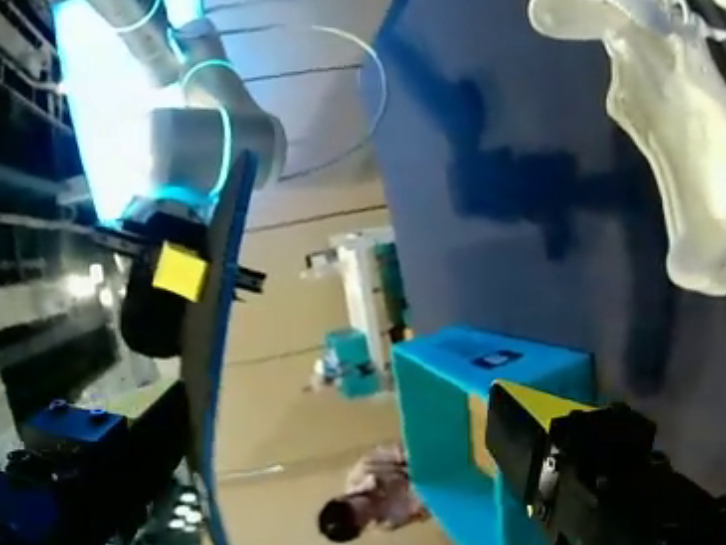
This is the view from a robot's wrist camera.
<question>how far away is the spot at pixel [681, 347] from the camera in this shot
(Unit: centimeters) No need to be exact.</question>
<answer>I'd say 29 cm.</answer>
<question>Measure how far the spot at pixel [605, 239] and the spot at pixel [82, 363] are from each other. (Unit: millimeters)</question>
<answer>Roughly 6488 mm in a straight line.</answer>
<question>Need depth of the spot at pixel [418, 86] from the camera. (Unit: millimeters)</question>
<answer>Depth: 711 mm.</answer>
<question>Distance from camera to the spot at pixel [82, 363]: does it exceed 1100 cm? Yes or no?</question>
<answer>No.</answer>
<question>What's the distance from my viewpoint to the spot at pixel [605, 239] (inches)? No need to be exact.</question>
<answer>Around 15 in.</answer>
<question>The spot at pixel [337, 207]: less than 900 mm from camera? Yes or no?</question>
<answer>No.</answer>
